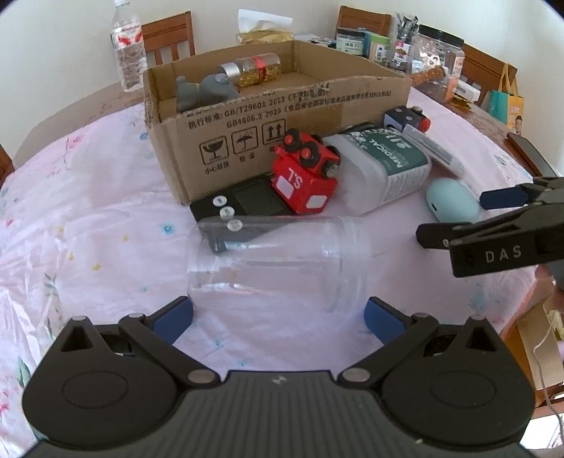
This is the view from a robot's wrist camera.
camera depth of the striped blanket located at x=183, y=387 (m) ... Not in frame.
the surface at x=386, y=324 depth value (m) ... 0.107
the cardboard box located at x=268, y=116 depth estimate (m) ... 0.175
